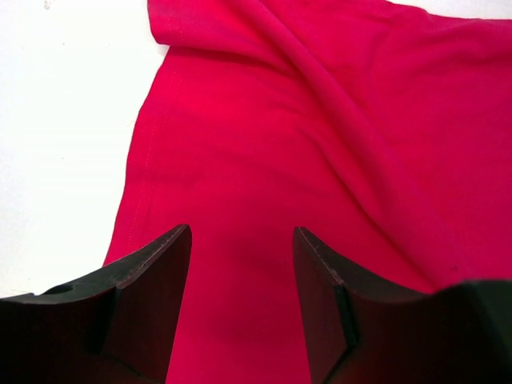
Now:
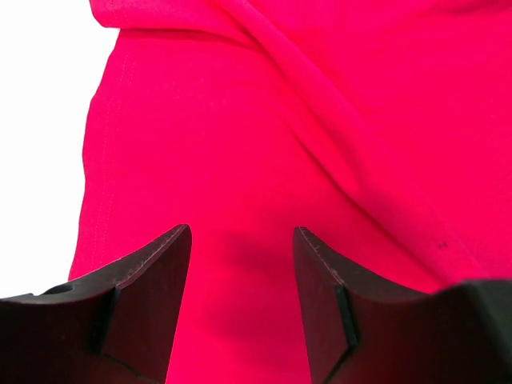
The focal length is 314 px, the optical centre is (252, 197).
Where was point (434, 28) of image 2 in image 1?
[454, 74]
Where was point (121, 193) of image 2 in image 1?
[158, 198]
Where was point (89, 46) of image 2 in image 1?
[139, 59]
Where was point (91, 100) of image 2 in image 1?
[140, 109]
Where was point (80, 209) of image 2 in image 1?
[117, 210]
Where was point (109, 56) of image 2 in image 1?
[157, 70]
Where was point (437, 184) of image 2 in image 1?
[449, 212]
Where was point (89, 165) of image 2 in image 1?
[130, 169]
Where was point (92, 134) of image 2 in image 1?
[135, 141]
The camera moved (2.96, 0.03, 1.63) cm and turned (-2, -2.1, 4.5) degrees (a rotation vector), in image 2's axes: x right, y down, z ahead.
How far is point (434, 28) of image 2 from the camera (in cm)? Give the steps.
Same point in image 1: (454, 74)
Lens distortion: small
Corrected for the turn = (454, 74) rotated by (2, 2.1, -4.5) degrees = (463, 41)
Disparity in x = 463 − 434 = 29 px
Pixels from centre = 463 − 252 = 211 px
Depth = (focal length × move right − pixels from centre × move ahead) / disparity = (314 × 2.96 − 211 × 1.63) / 29 = (929.44 − 343.93) / 29 = 585.51 / 29 = 20.2 cm
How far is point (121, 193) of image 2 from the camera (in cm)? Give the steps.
Same point in image 1: (158, 198)
Lens distortion: small
Corrected for the turn = (158, 198) rotated by (2, 2.1, -4.5) degrees = (170, 194)
Disparity in x = 170 − 121 = 49 px
Pixels from centre = 170 − 252 = -82 px
Depth = (focal length × move right − pixels from centre × move ahead) / disparity = (314 × 2.96 − (-82) × 1.63) / 49 = (929.44 − (-133.66)) / 49 = 1063.1 / 49 = 21.7 cm
